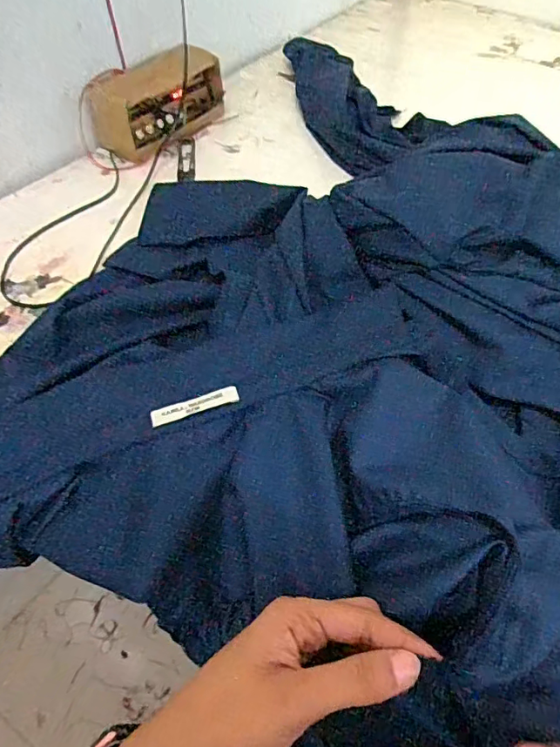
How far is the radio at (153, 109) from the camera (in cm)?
67.5
